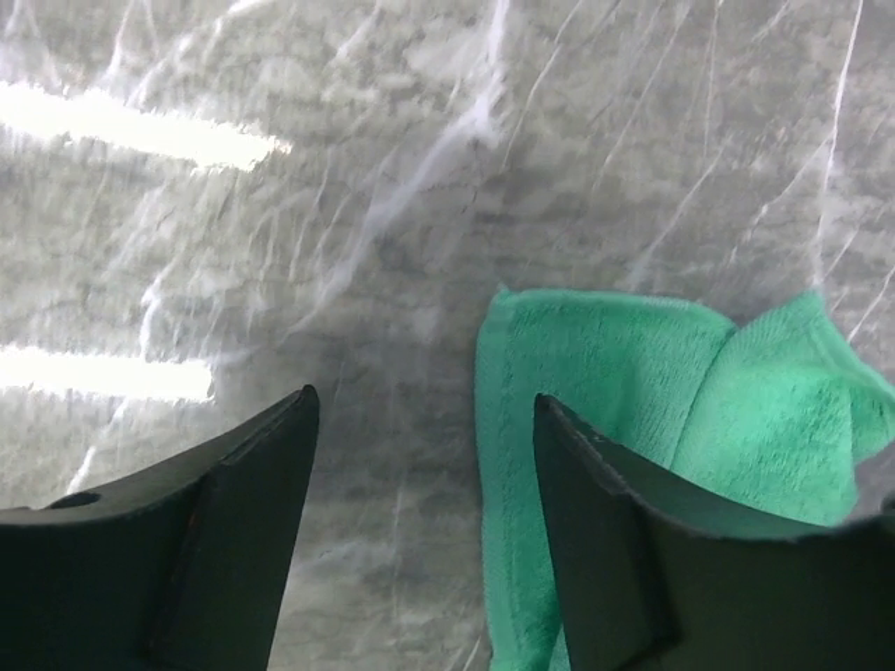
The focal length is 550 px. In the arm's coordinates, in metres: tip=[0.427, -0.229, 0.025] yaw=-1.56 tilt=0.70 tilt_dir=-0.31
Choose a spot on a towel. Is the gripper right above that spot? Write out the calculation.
Towel: at (762, 411)
Spot straight below the gripper: (416, 392)
Gap right in the image ≈ 0.102 m
Gap up in the image ≈ -0.006 m
Image right, in the arm's axes = (cos(yaw), sin(yaw)) = (cos(-1.56), sin(-1.56)) = (0.011, -1.000)
Image up, in the arm's axes = (-sin(yaw), cos(yaw)) = (1.000, 0.011)
Move = gap right × image right + gap up × image up = 0.102 × (0.011, -1.000) + (-0.006) × (1.000, 0.011) = (-0.005, -0.102) m
New position = tip + move = (0.427, -0.229) + (-0.005, -0.102) = (0.422, -0.331) m
Distance to move = √((-0.005)² + (-0.102)²) = 0.102 m
Lined up (within 0.02 m)? 0.102 ≥ 0.02, so no
